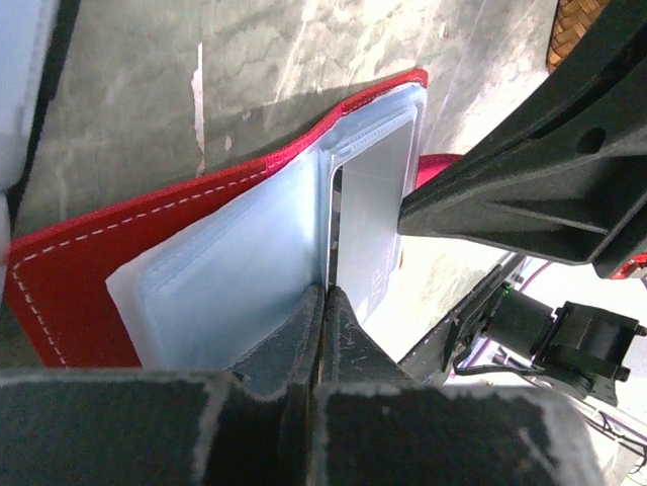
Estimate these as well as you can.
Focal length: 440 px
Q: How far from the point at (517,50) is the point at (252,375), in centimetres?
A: 25.2 cm
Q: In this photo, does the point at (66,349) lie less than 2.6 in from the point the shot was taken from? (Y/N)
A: N
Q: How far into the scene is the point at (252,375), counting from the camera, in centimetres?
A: 7.8 cm
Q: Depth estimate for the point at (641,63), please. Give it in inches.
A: 4.6 in
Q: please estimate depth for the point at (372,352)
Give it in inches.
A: 3.5 in
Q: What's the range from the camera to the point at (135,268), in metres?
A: 0.091 m
